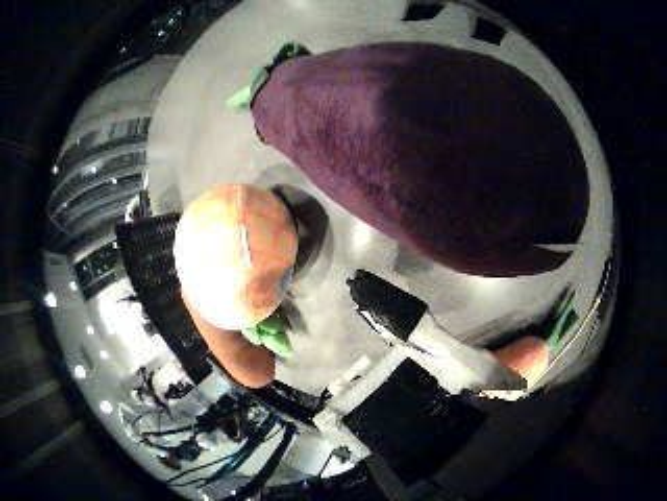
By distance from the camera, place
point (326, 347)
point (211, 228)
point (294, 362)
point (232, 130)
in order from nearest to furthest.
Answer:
point (211, 228) → point (232, 130) → point (326, 347) → point (294, 362)

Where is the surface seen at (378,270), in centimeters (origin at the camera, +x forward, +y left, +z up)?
(11.2, -3.5, -1.8)

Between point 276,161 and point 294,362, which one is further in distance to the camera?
point 294,362

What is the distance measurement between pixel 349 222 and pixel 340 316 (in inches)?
3.52

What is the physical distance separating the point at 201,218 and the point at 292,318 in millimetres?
149

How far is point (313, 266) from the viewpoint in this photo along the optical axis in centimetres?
13.4

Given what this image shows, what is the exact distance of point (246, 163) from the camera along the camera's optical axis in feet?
0.415

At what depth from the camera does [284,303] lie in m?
0.169

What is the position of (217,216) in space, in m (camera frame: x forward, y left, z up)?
(0.063, 0.053, 0.014)

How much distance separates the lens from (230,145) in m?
0.128

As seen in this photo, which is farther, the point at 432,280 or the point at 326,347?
the point at 326,347

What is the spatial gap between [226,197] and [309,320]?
144 millimetres

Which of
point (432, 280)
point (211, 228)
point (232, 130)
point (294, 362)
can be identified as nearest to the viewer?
point (211, 228)

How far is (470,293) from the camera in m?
0.087

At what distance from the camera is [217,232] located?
0.062 metres

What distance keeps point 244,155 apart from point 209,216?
3.85 inches

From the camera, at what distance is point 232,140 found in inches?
4.93

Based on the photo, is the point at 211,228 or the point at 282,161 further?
the point at 282,161

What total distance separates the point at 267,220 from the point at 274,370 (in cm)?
26.6

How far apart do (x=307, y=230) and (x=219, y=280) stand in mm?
75

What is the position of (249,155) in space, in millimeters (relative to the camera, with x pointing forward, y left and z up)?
(123, 75, 84)

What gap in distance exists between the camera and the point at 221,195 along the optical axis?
7.0cm

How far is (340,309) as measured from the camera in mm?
139
